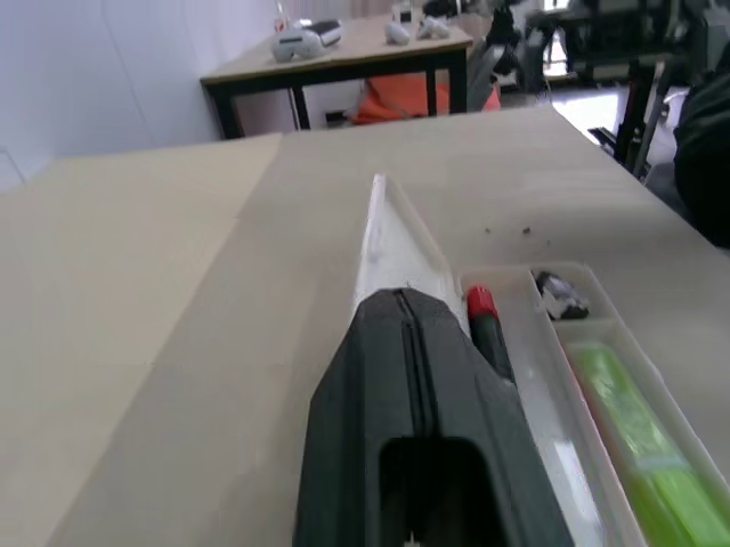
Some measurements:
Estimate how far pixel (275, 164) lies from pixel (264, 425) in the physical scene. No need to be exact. The vector from pixel (264, 425) to pixel (275, 164) has a length of 41 centimeters.
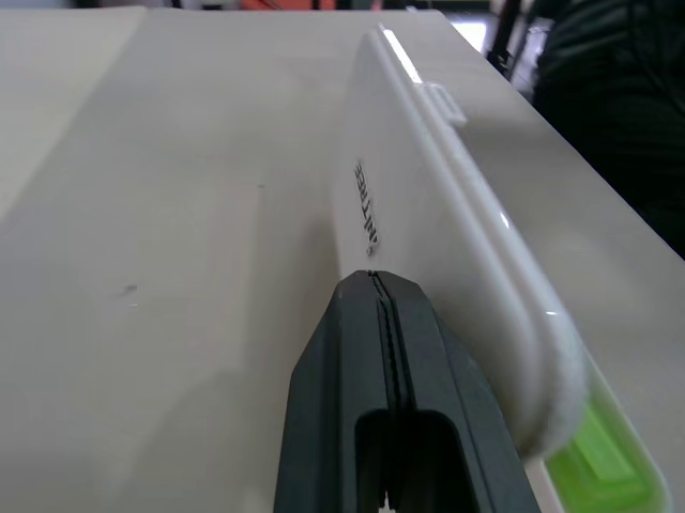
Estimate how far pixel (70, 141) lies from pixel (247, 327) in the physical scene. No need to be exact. The vector from pixel (247, 327) to pixel (70, 141) has a length of 23 centimeters.
